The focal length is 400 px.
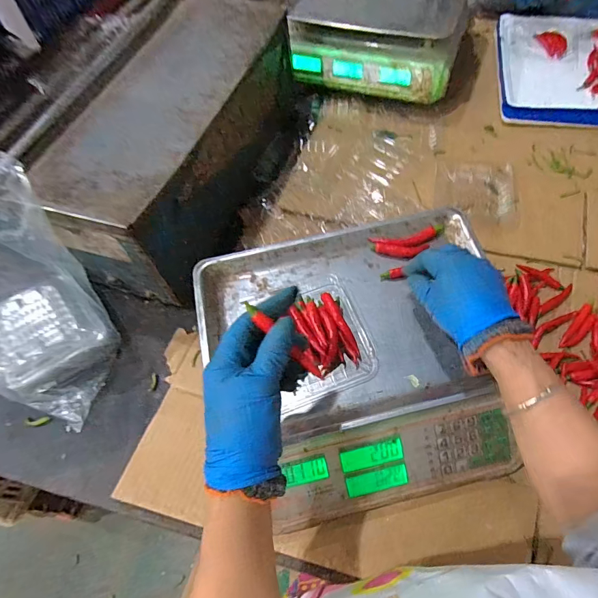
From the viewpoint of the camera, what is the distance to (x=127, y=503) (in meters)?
0.469

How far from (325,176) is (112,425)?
0.491m

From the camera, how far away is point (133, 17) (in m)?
0.748

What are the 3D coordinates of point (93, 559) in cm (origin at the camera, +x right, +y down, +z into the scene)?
(-61.6, 79.8, 119.3)

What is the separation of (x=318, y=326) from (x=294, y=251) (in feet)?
0.396

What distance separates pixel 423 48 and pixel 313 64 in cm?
20.1

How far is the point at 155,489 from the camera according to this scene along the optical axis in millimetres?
481

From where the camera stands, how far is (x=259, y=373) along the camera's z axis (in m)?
0.293

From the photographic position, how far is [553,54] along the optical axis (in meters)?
0.807

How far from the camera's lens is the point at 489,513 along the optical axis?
40.1 cm

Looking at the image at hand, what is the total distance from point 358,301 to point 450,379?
13.9 centimetres

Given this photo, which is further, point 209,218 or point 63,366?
point 209,218

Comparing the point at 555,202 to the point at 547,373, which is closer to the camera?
the point at 547,373

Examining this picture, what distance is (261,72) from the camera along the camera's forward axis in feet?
2.228

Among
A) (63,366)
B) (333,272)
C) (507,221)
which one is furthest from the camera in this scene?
(507,221)

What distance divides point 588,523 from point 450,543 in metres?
0.180

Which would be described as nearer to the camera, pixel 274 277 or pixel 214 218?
pixel 274 277

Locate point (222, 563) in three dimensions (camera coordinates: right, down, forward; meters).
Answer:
(-0.054, 0.192, 0.271)

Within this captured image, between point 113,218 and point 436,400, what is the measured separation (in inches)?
16.14

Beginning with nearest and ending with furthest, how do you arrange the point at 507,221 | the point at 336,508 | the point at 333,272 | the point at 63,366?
the point at 336,508, the point at 333,272, the point at 63,366, the point at 507,221

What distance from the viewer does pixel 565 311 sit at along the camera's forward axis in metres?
0.533

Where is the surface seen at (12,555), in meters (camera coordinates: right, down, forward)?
(-0.884, 0.813, 1.266)

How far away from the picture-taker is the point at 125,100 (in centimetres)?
63.3
